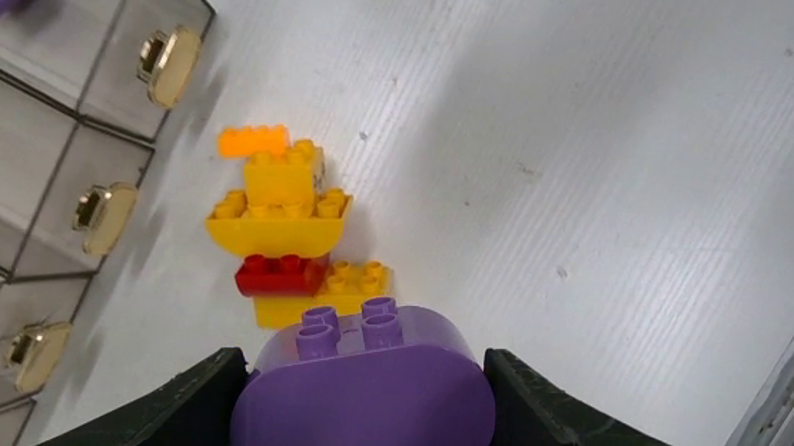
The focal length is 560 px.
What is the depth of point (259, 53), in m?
0.292
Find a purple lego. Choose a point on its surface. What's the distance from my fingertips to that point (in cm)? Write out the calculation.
Where the fingertips would meet: at (362, 360), depth ≈ 14.9 cm
Purple lego: at (362, 406), depth ≈ 12.9 cm
Forward = object depth - fingertip depth = 12.9 - 14.9 = -2.0 cm
Right of the fingertips ≈ 0.1 cm
Down from the fingertips ≈ 0.8 cm
Straight-line distance = sqrt(forward^2 + right^2 + down^2) = sqrt((-2.0)^2 + 0.1^2 + 0.8^2) = 2.2 cm
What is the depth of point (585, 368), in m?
0.287
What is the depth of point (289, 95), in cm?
29.2
